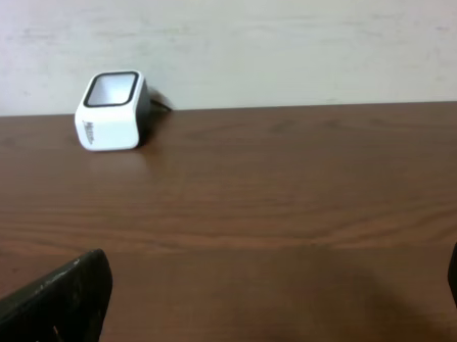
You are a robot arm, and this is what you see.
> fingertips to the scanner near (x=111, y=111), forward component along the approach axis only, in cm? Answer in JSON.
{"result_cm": 37.7}
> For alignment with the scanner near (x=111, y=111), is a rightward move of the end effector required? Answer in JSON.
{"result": false}
